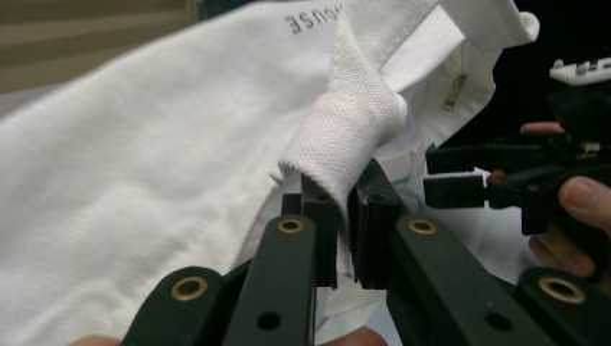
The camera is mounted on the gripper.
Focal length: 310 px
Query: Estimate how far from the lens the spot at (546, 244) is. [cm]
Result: 24.2cm
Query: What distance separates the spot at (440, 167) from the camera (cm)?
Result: 29.3cm
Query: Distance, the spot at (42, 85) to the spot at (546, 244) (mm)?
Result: 1673mm
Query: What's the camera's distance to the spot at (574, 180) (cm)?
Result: 18.9cm
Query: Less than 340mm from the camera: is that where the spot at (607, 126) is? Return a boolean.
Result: true
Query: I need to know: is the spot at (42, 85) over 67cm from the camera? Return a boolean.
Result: true
